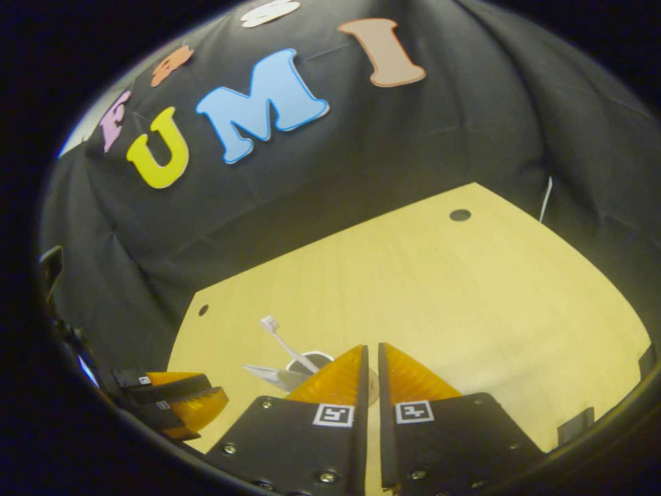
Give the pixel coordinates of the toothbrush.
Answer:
(285, 342)

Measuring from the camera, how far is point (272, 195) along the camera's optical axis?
55.9 centimetres

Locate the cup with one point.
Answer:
(310, 363)

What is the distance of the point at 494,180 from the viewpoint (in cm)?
45.8

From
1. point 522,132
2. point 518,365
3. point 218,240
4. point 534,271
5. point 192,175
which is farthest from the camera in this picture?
point 218,240

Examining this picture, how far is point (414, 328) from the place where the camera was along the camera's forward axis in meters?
0.299

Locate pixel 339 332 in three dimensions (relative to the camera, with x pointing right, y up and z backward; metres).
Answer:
(0.012, -0.157, -0.353)

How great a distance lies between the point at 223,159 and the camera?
500mm

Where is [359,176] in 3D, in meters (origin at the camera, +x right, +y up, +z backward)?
(0.065, 0.193, -0.512)

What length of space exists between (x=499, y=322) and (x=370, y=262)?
0.279 metres

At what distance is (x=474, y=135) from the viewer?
0.394m

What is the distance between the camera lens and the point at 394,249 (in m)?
0.459

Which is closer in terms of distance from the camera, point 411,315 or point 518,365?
point 518,365

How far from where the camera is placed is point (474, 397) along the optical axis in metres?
0.056

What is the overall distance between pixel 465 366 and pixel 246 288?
554mm

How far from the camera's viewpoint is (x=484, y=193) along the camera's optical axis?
46.0 cm

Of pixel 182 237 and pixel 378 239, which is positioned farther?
pixel 182 237

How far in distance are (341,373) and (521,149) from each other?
0.661m

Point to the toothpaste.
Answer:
(272, 375)

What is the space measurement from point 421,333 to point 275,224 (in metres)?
0.484
